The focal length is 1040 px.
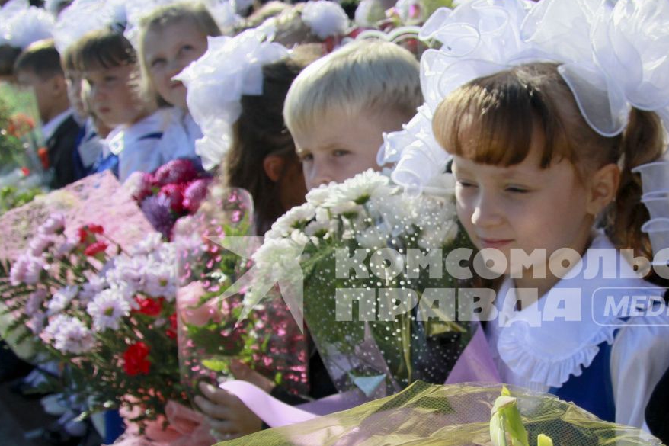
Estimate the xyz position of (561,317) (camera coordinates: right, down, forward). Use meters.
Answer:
(0.46, 0.19, 2.07)

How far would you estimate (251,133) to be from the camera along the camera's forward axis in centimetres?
325

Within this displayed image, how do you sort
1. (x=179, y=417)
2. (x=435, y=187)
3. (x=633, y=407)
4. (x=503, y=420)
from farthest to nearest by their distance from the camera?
(x=179, y=417) → (x=435, y=187) → (x=633, y=407) → (x=503, y=420)

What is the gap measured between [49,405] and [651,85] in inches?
160

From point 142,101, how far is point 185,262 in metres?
2.20

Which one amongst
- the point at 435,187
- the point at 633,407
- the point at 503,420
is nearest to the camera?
the point at 503,420

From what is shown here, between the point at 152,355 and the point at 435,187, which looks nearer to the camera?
the point at 435,187

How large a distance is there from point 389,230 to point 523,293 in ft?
1.06

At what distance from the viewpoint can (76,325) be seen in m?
2.79

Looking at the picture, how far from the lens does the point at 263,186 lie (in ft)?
10.7

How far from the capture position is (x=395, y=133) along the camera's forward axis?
2.39 metres

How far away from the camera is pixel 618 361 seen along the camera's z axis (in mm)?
1948

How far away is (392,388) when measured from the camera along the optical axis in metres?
2.05

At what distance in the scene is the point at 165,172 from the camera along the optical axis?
10.8ft

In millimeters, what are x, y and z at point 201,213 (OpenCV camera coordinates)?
(-322, -22, 2649)

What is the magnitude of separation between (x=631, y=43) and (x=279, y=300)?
36.1 inches

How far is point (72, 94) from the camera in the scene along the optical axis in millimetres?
5260

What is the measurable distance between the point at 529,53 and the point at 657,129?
1.07ft

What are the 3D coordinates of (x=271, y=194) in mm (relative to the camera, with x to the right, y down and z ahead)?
(-188, -87, 3279)

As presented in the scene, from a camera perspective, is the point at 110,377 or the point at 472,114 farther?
the point at 110,377

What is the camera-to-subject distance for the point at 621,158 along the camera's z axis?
218 cm

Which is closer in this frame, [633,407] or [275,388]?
[633,407]

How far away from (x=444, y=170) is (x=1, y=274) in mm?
1908
